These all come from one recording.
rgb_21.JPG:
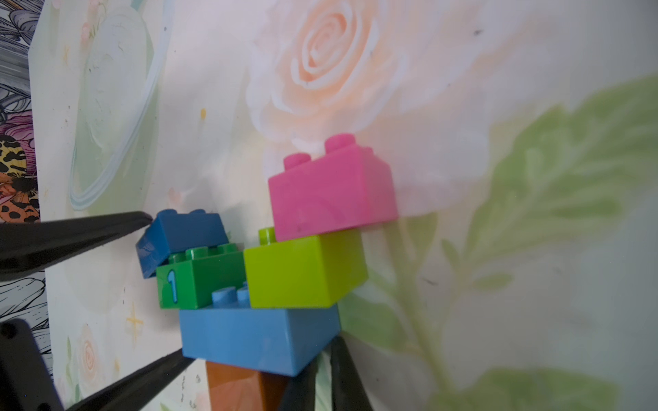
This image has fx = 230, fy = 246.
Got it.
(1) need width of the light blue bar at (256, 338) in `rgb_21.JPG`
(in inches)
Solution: 0.8 inches
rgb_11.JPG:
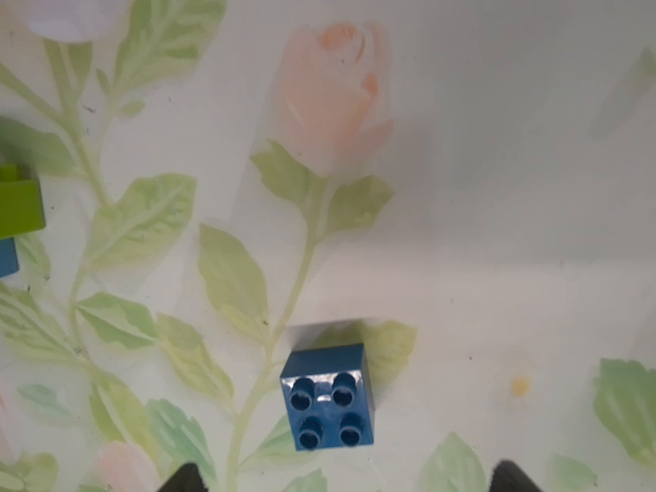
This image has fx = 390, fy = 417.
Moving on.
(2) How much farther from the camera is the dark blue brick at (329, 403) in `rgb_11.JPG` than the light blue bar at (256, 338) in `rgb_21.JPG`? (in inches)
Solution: 2.7 inches
